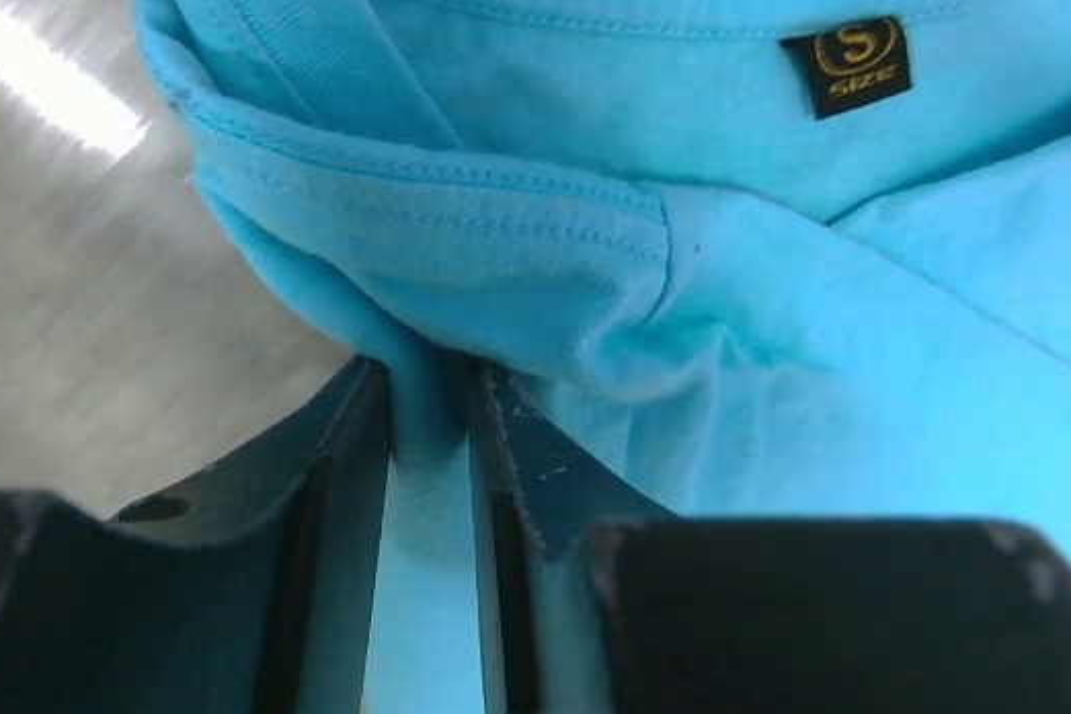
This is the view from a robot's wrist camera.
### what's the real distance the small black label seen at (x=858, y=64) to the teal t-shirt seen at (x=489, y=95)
6.0 cm

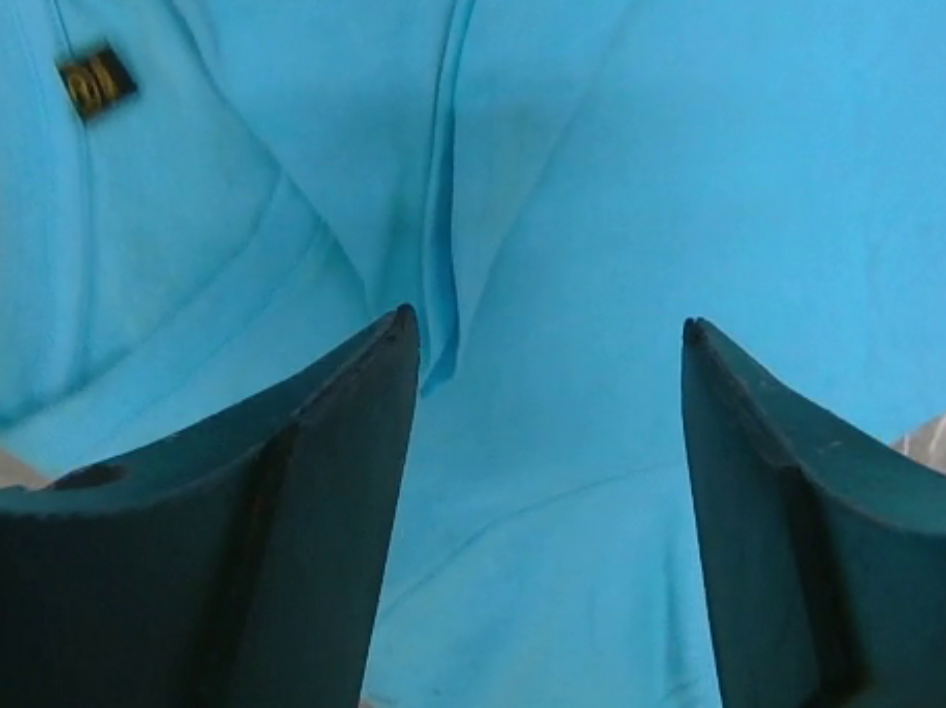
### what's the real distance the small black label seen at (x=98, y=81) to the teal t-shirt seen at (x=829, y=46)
25.0 cm

